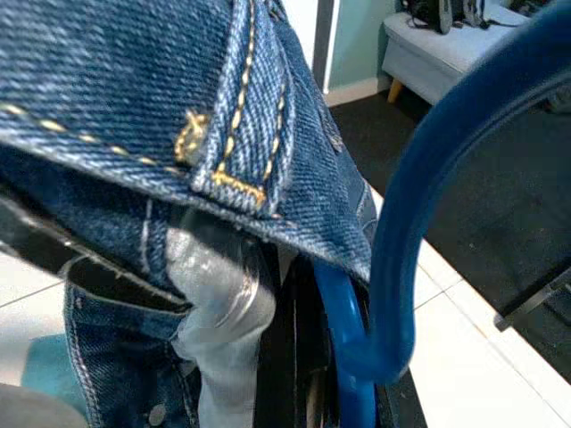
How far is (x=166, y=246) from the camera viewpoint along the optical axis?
0.063 metres

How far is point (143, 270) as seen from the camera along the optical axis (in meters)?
0.063

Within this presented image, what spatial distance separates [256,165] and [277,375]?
37 millimetres

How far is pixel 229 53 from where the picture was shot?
6.4cm

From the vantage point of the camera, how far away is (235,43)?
6.5 centimetres

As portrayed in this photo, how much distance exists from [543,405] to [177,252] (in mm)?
1115

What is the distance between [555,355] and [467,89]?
114.3 cm

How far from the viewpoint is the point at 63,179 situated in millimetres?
60

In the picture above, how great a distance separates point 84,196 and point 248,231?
2.8cm

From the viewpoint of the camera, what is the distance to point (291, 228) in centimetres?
6.6

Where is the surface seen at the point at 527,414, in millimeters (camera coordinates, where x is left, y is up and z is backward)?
(-568, -482, -851)

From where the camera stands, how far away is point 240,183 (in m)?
0.062

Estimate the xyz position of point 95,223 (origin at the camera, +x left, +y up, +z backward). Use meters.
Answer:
(0.032, -0.002, -0.062)

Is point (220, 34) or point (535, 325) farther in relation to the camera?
point (535, 325)

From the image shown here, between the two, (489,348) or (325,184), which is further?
(489,348)

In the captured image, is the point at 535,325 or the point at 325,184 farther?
the point at 535,325

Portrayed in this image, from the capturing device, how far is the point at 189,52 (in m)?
0.062

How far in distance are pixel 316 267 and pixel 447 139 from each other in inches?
1.37

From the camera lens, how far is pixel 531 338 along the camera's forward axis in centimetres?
93.0

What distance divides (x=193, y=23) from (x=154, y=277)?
0.045 metres

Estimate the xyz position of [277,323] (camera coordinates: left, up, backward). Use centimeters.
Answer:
(0.1, -2.2, -6.9)
